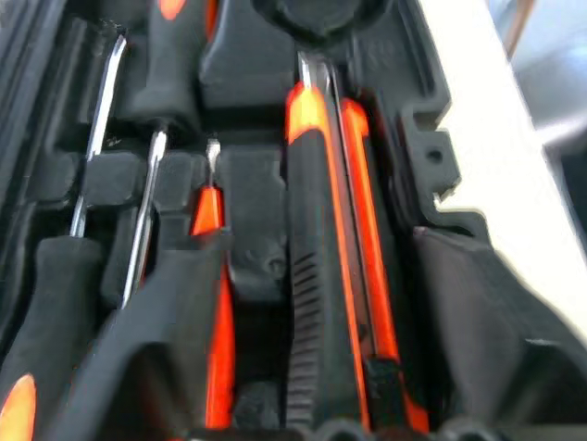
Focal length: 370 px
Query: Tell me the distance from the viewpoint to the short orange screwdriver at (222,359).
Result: 9.8 cm
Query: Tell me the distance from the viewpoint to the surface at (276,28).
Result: 14.3 cm
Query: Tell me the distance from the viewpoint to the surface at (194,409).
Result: 7.8 cm
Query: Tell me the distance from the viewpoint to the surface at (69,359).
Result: 9.8 cm
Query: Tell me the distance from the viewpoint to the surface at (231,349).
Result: 10.2 cm
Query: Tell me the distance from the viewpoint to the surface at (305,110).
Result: 12.1 cm
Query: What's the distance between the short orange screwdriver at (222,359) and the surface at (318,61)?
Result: 11.0 cm
